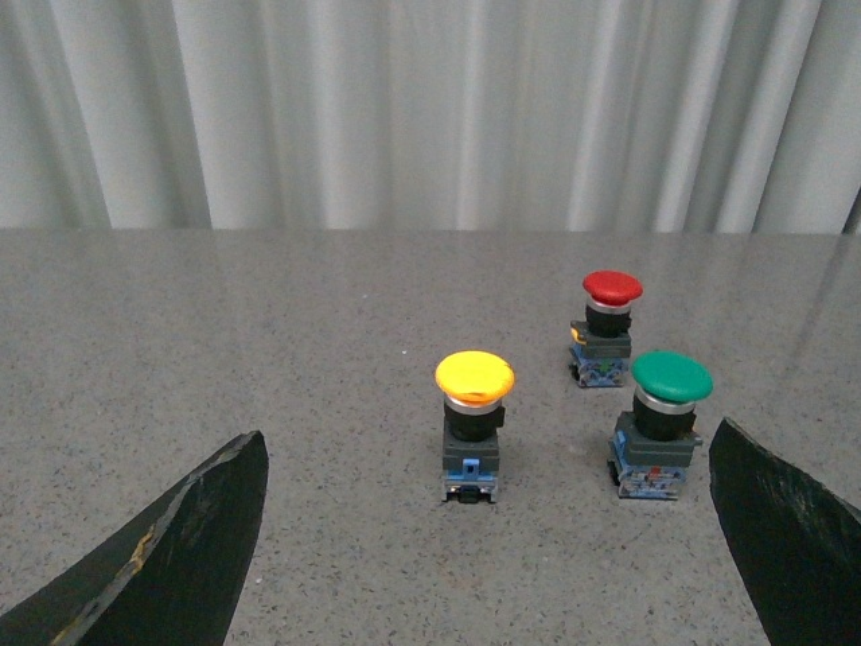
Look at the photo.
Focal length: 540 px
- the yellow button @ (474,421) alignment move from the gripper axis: Right by 1 cm, then down by 10 cm.
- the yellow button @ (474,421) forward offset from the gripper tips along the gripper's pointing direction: 13 cm.
